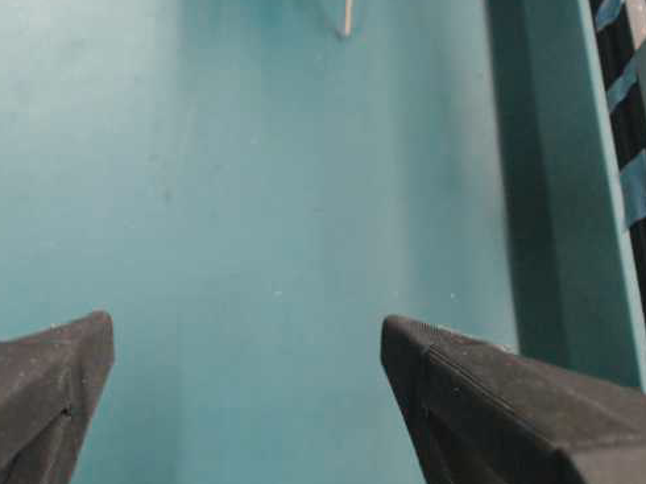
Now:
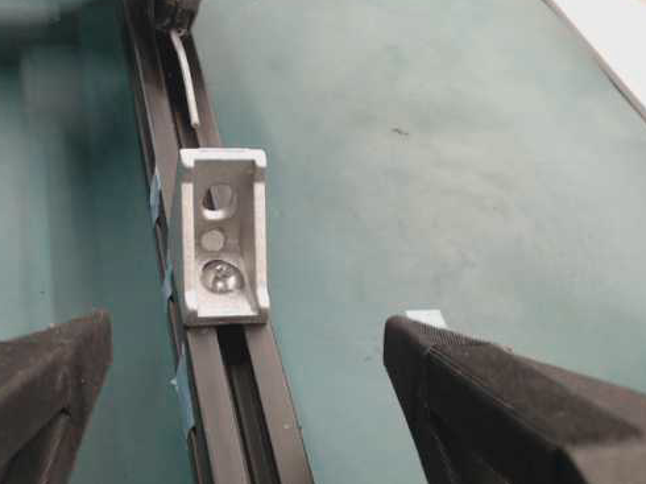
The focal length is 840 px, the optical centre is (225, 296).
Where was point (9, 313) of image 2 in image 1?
[457, 92]
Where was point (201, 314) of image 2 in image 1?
out of view
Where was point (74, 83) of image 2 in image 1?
out of view
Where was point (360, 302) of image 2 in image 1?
out of view
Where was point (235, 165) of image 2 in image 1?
out of view
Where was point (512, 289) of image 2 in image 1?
out of view
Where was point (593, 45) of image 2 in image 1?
out of view
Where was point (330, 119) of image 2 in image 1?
out of view
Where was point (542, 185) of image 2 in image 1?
out of view
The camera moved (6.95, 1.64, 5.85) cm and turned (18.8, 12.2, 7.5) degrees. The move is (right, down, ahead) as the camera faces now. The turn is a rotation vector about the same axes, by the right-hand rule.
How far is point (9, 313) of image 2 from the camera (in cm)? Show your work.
In image 1: (457, 92)
Lens distortion: small
With the camera's turn undone = (457, 92) rotated by (-18.8, -12.2, -7.5) degrees = (259, 359)
Shift in x = 259 - 9 = 250 px
Pixels from centre = 259 - 225 = 34 px
Depth = (focal length × move right - pixels from centre × move ahead) / shift = (840 × 6.95 - 34 × 5.85) / 250 = (5838 - 198.9) / 250 = 5639.1 / 250 = 22.6 cm
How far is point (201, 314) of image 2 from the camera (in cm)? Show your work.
In image 1: out of view, so can't triangulate
Depth by eye ≈ 18.0 cm
